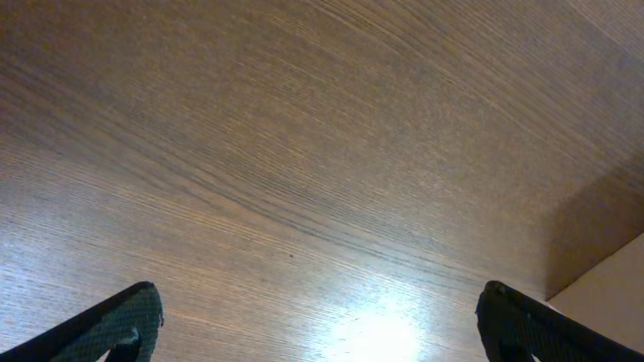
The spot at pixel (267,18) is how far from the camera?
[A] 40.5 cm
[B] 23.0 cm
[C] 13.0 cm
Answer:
[B]
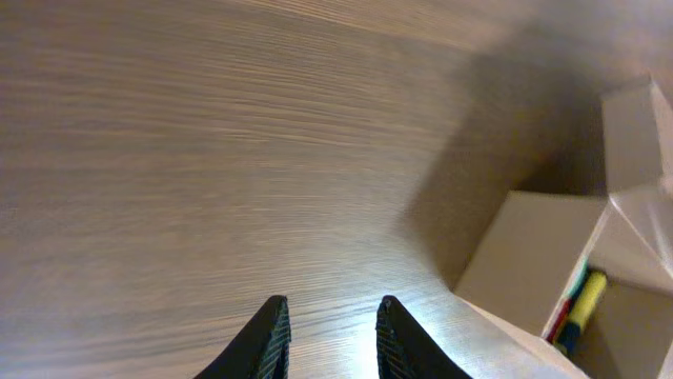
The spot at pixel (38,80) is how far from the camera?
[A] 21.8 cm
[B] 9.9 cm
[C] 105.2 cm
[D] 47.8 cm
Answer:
[A]
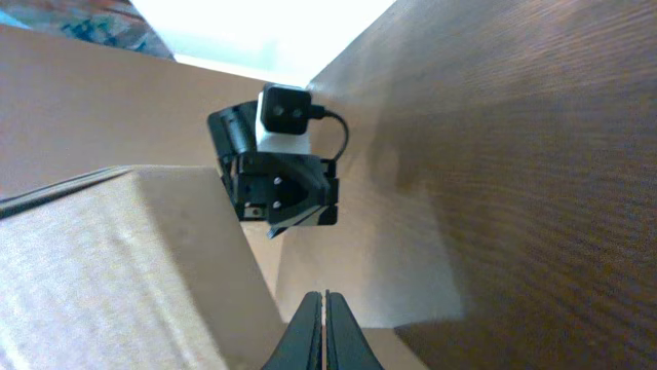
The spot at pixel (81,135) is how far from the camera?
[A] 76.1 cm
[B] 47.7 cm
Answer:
[A]
